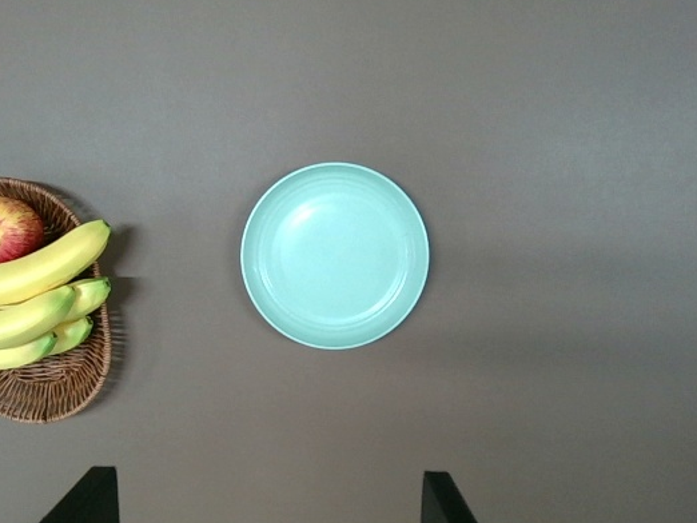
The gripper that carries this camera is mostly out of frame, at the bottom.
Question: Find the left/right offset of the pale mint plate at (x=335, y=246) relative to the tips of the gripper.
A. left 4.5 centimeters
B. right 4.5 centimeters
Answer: B

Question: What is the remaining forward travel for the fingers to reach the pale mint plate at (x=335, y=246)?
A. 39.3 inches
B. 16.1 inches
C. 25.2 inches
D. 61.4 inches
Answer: B

